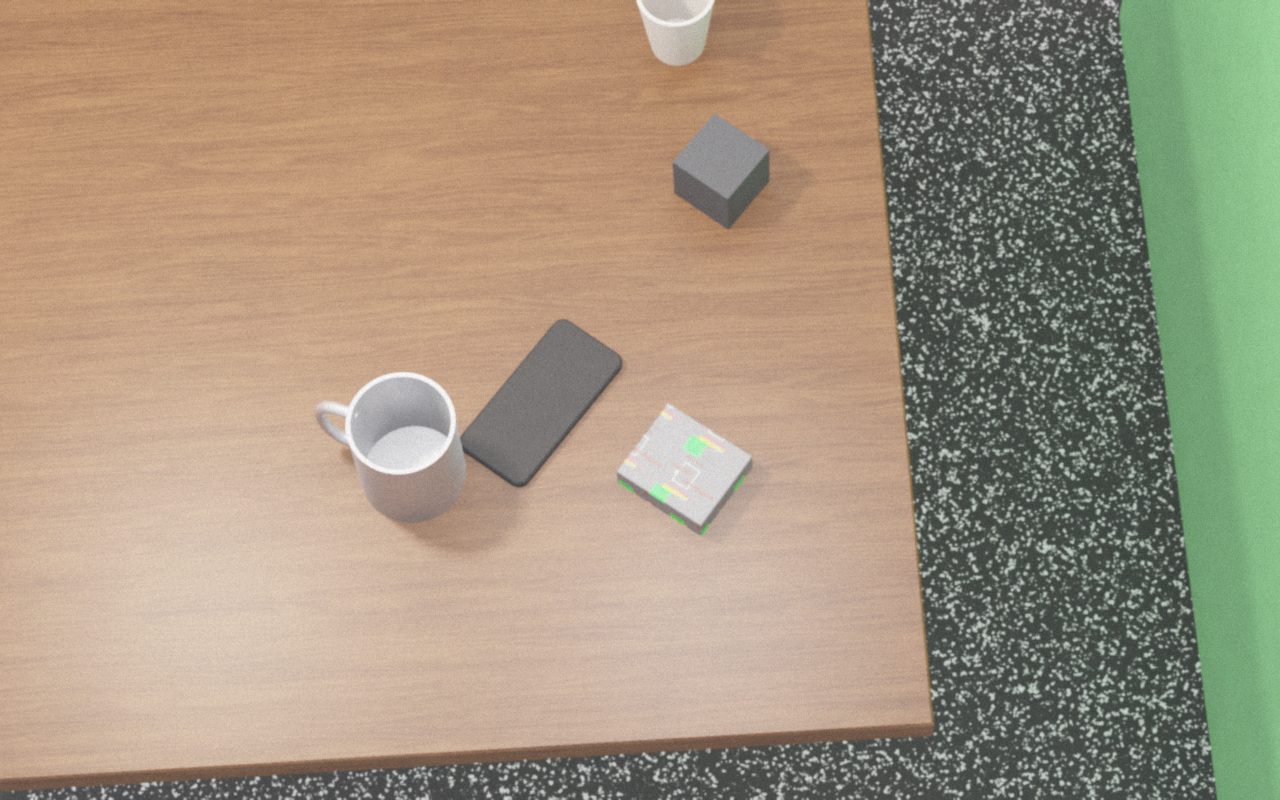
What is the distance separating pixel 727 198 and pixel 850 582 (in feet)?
1.098

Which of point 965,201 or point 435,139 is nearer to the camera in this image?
point 435,139

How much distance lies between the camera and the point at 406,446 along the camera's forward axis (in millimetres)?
2693

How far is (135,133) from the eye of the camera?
9.256 ft

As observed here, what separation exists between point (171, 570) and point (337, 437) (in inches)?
6.74

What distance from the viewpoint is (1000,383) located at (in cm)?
354.6

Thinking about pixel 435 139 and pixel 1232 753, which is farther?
pixel 1232 753

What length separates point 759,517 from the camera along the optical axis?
8.734 feet

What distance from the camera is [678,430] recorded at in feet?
8.751

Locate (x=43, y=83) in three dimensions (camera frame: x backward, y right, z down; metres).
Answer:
(-2.844, -0.514, -0.273)

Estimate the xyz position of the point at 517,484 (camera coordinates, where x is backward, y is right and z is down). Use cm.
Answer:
(-267.3, -9.9, 6.8)

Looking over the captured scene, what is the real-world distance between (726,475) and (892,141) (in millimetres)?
1095

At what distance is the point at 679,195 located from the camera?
277.6 cm

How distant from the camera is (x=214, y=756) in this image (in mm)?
2598

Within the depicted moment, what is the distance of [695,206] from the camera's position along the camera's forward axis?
277.2cm

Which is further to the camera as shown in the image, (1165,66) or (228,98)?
(1165,66)

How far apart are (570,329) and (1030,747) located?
90.3 centimetres
